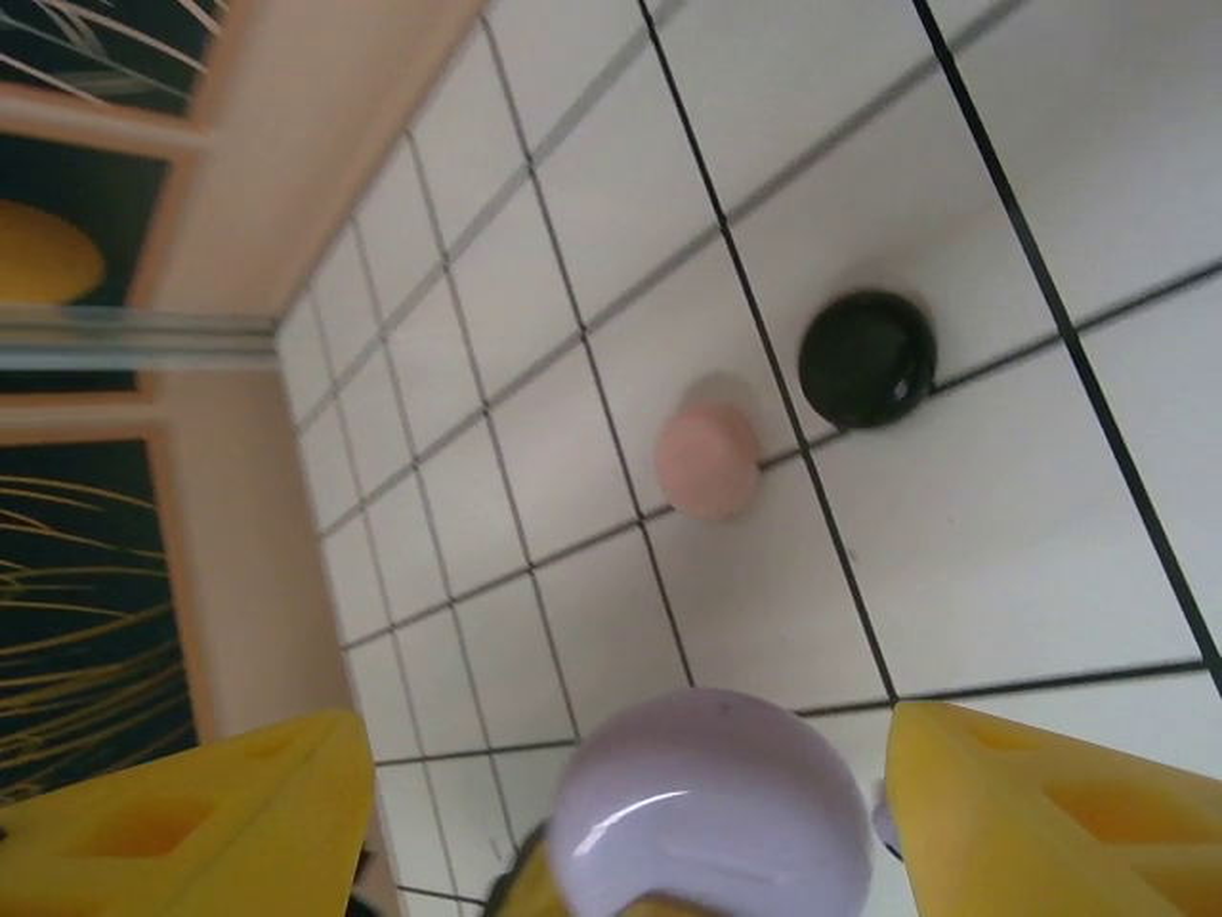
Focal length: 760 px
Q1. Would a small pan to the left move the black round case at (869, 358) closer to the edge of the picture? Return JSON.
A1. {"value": "yes"}

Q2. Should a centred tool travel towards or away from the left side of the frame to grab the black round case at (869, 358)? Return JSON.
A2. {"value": "away from"}

